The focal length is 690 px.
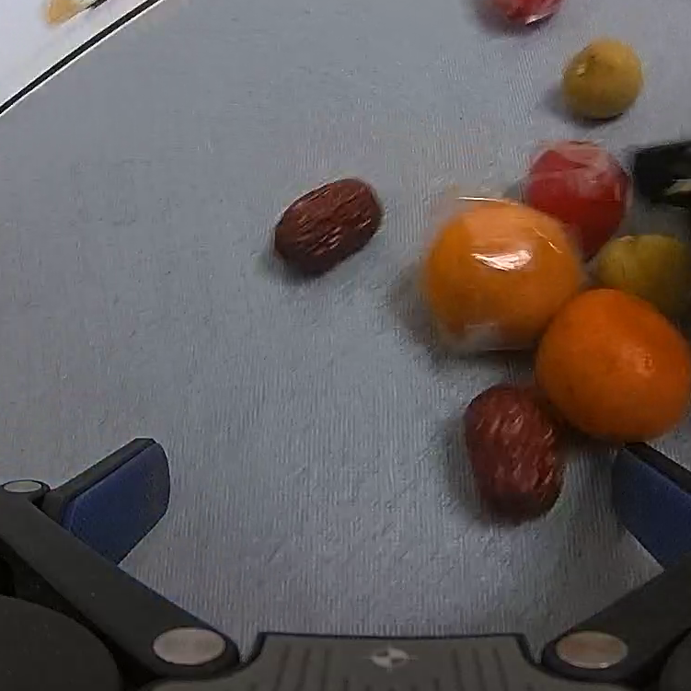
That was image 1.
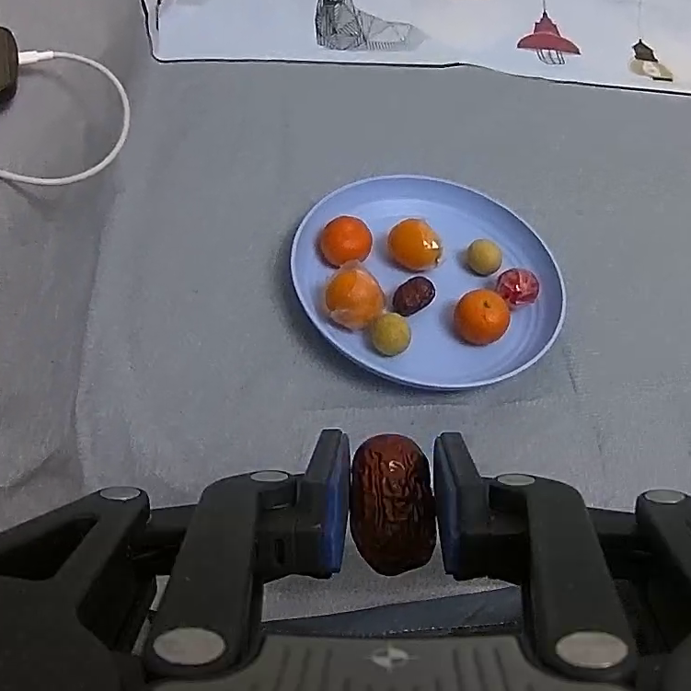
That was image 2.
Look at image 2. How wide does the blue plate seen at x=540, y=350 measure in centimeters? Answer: Somewhere near 19.6 centimetres.
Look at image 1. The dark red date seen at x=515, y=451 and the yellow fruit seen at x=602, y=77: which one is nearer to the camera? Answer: Should be the dark red date.
